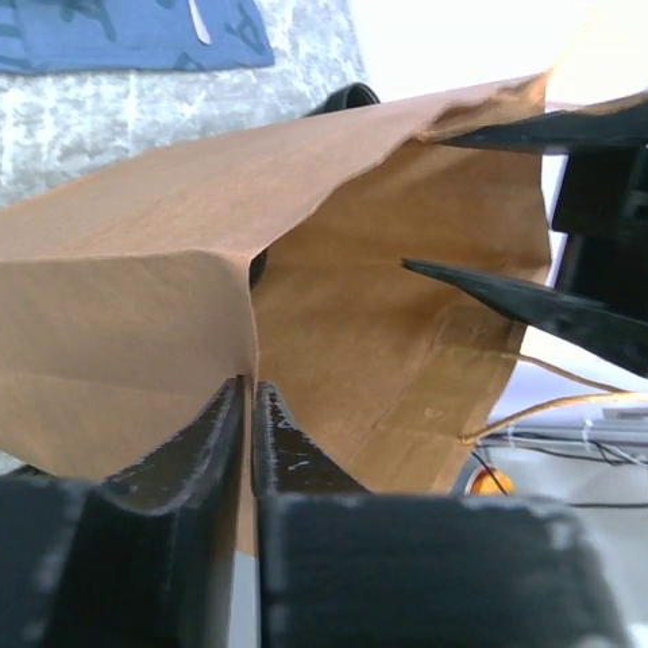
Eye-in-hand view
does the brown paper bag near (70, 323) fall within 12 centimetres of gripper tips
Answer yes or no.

Yes.

